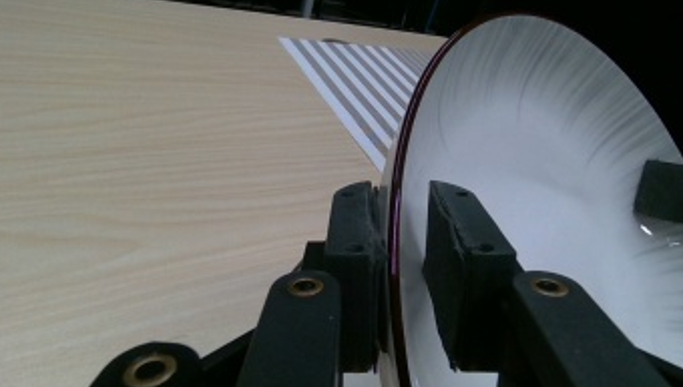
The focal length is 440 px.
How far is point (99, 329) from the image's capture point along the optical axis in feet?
0.627

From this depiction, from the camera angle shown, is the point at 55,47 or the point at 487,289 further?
the point at 55,47

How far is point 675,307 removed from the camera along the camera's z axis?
172 millimetres

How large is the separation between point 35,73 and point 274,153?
0.180 metres

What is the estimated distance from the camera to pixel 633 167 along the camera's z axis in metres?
0.181

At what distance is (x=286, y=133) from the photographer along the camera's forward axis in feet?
1.141

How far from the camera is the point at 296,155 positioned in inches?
12.94

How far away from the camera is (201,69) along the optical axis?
392mm

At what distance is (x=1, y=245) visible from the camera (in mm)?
211

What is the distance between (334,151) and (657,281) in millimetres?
232

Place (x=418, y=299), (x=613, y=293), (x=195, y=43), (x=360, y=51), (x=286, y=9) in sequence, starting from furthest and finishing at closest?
(x=286, y=9), (x=360, y=51), (x=195, y=43), (x=613, y=293), (x=418, y=299)

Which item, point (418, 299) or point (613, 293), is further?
point (613, 293)

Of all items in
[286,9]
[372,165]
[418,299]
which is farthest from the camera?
[286,9]

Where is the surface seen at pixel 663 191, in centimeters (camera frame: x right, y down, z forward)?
(13.6, -0.1, 17.6)

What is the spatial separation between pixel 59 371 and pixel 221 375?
148 mm

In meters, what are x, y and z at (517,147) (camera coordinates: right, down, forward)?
(0.070, -0.018, 0.170)

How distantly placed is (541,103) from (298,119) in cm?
23.2

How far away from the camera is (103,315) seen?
0.644 feet

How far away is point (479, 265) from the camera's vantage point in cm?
7.3

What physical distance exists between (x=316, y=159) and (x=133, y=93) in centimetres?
14.6

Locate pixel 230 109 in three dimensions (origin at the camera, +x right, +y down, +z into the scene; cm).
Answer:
(-8.8, -6.7, 35.3)

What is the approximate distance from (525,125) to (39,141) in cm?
27.4

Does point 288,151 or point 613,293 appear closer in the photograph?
point 613,293
